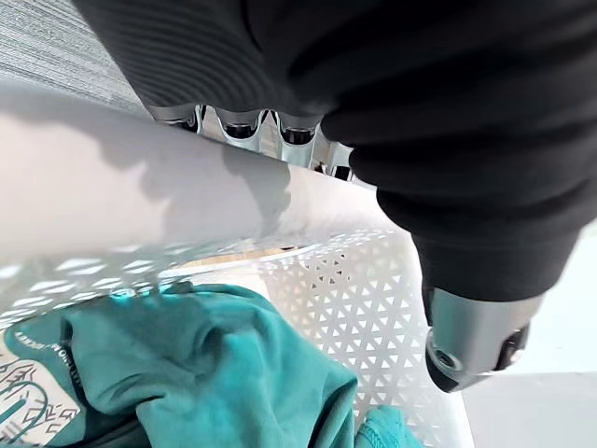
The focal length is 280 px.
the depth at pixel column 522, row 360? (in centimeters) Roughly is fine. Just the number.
26

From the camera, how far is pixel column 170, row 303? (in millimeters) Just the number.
171

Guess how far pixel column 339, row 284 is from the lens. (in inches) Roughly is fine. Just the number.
9

